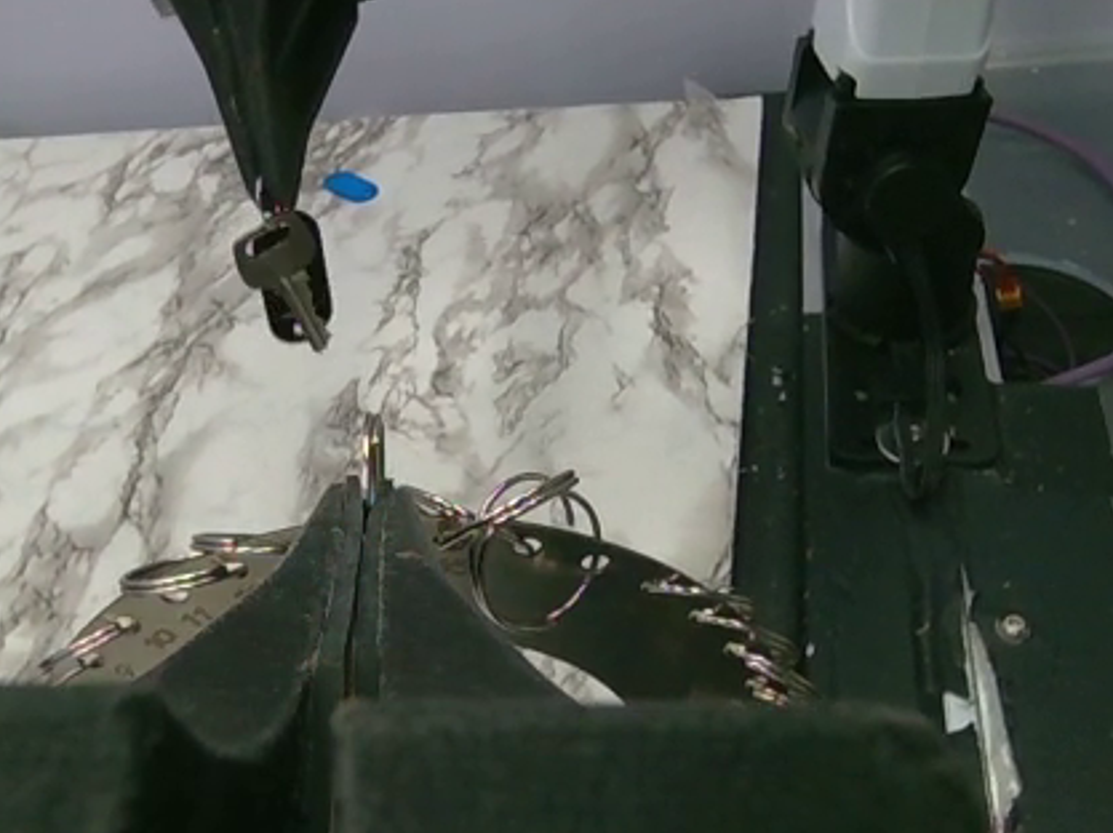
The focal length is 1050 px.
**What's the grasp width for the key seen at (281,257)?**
2.1 cm.

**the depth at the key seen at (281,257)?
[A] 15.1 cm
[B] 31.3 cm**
[B]

